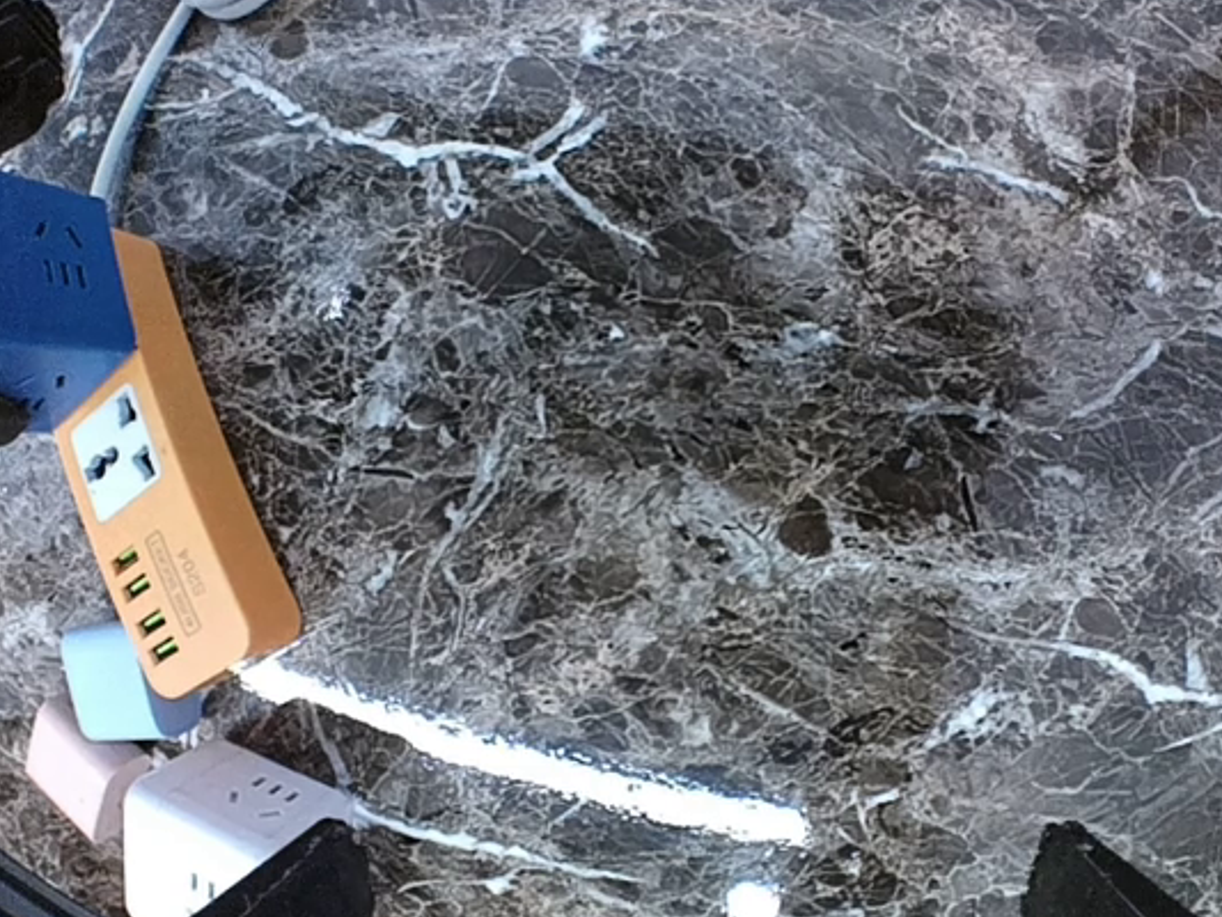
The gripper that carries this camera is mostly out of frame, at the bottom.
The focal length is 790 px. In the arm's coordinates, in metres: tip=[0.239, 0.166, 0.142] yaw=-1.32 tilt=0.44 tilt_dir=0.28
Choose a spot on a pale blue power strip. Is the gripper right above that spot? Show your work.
Pale blue power strip: at (115, 707)
Where the gripper would land: (710, 657)
Offset right in the picture ~ -0.200 m
Offset up in the picture ~ -0.023 m
Picture right, in the arm's axes = (cos(yaw), sin(yaw)) = (cos(-1.32), sin(-1.32)) = (0.248, -0.969)
Picture up, in the arm's axes = (-sin(yaw), cos(yaw)) = (0.969, 0.248)
Move = offset right * picture right + offset up * picture up = -0.200 * (0.248, -0.969) + (-0.023) * (0.969, 0.248) = (-0.072, 0.188) m
Target = tip + move = (0.239, 0.166) + (-0.072, 0.188) = (0.167, 0.354) m
Distance to move = sqrt((-0.072)**2 + 0.188**2) = 0.201 m
Lined up (within 0.02 m)? 0.201 >= 0.02, so no
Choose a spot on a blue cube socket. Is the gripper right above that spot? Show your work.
Blue cube socket: at (60, 328)
Where the gripper would land: (710, 657)
Offset right in the picture ~ -0.175 m
Offset up in the picture ~ 0.094 m
Picture right, in the arm's axes = (cos(yaw), sin(yaw)) = (cos(-1.32), sin(-1.32)) = (0.248, -0.969)
Picture up, in the arm's axes = (-sin(yaw), cos(yaw)) = (0.969, 0.248)
Move = offset right * picture right + offset up * picture up = -0.175 * (0.248, -0.969) + 0.094 * (0.969, 0.248) = (0.048, 0.193) m
Target = tip + move = (0.239, 0.166) + (0.048, 0.193) = (0.287, 0.359) m
Distance to move = sqrt(0.048**2 + 0.193**2) = 0.199 m
Lined up (within 0.02 m)? 0.199 >= 0.02, so no
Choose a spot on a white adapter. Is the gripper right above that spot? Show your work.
White adapter: at (218, 810)
Where the gripper would land: (710, 657)
Offset right in the picture ~ -0.142 m
Offset up in the picture ~ -0.043 m
Picture right, in the arm's axes = (cos(yaw), sin(yaw)) = (cos(-1.32), sin(-1.32)) = (0.248, -0.969)
Picture up, in the arm's axes = (-sin(yaw), cos(yaw)) = (0.969, 0.248)
Move = offset right * picture right + offset up * picture up = -0.142 * (0.248, -0.969) + (-0.043) * (0.969, 0.248) = (-0.077, 0.127) m
Target = tip + move = (0.239, 0.166) + (-0.077, 0.127) = (0.162, 0.293) m
Distance to move = sqrt((-0.077)**2 + 0.127**2) = 0.149 m
Lined up (within 0.02 m)? 0.149 >= 0.02, so no
